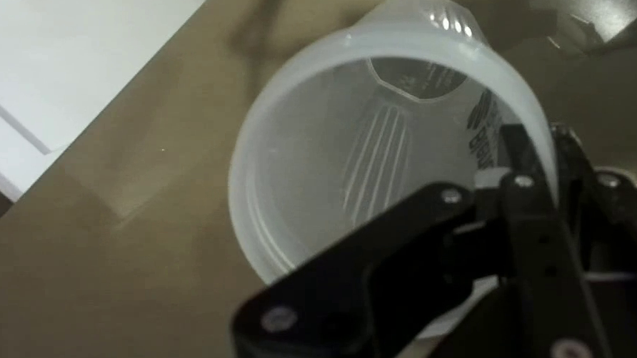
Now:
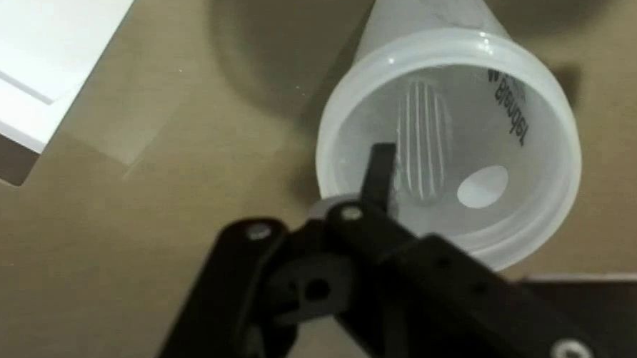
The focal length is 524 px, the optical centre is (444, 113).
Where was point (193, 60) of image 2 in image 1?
[177, 139]
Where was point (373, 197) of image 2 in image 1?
on the gripper
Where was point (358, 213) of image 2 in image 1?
on the gripper
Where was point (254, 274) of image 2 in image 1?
on the gripper
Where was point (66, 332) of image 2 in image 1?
out of view
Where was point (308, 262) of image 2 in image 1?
on the gripper
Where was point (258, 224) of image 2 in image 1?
on the gripper
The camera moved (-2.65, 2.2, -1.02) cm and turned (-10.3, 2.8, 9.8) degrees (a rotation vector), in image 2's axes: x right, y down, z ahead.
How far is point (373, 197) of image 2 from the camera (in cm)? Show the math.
Same point in image 1: it moves with the camera, so can't triangulate
Estimated depth: about 12.6 cm
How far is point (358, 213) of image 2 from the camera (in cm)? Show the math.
Same point in image 1: it moves with the camera, so can't triangulate
Estimated depth: about 11.5 cm
